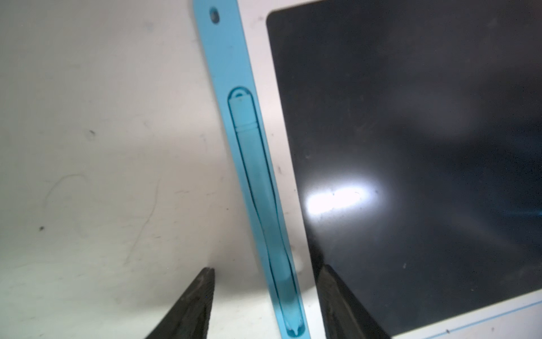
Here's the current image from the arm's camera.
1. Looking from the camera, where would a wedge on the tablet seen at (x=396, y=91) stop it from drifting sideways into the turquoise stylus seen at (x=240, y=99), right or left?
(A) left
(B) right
(A) left
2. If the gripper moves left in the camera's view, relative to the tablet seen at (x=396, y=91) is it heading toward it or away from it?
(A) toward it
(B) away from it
(B) away from it
